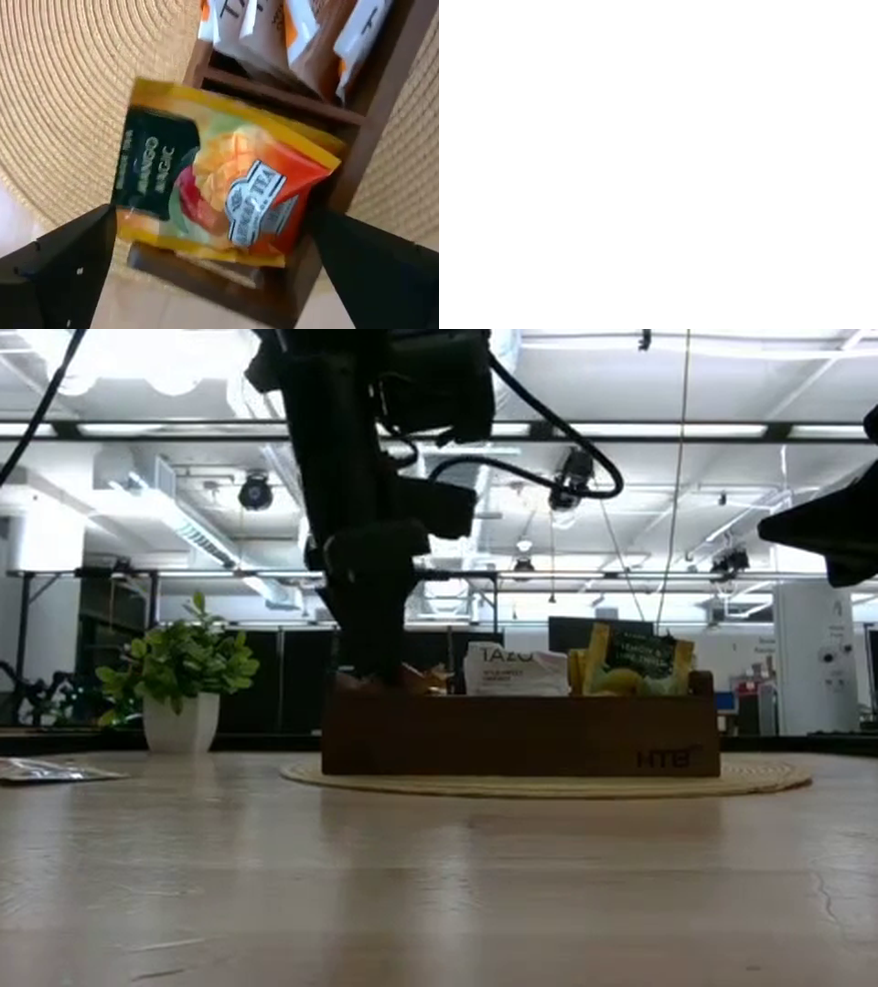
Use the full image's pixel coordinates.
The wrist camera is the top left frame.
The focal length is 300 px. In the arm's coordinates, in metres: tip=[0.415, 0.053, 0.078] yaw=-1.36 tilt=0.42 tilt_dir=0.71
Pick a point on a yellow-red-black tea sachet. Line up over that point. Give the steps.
Yellow-red-black tea sachet: at (216, 184)
Spot straight below the gripper: (218, 219)
Offset right in the image ≈ 0.000 m
Offset up in the image ≈ 0.013 m
Image right, in the arm's axes = (cos(yaw), sin(yaw)) = (cos(-1.36), sin(-1.36)) = (0.209, -0.978)
Image up, in the arm's axes = (-sin(yaw), cos(yaw)) = (0.978, 0.209)
Move = offset right × image right + offset up × image up = 0.000 × (0.209, -0.978) + 0.013 × (0.978, 0.209) = (0.013, 0.003) m
Goal = tip + move = (0.415, 0.053) + (0.013, 0.003) = (0.428, 0.056) m
Length of the move = √(0.013² + 0.003²) = 0.013 m
Already lined up (within 0.02 m)? 0.013 < 0.02, so yes
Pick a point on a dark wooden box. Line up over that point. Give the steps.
Dark wooden box: at (371, 109)
Spot straight below the gripper: (218, 219)
Offset right in the image ≈ 0.053 m
Offset up in the image ≈ 0.038 m
Image right, in the arm's axes = (cos(yaw), sin(yaw)) = (cos(-1.36), sin(-1.36)) = (0.209, -0.978)
Image up, in the arm's axes = (-sin(yaw), cos(yaw)) = (0.978, 0.209)
Move = offset right × image right + offset up × image up = 0.053 × (0.209, -0.978) + 0.038 × (0.978, 0.209) = (0.048, -0.044) m
Goal = tip + move = (0.415, 0.053) + (0.048, -0.044) = (0.463, 0.009) m
Length of the move = √(0.048² + (-0.044)²) = 0.065 m
Already lined up (within 0.02 m)? 0.065 ≥ 0.02, so no
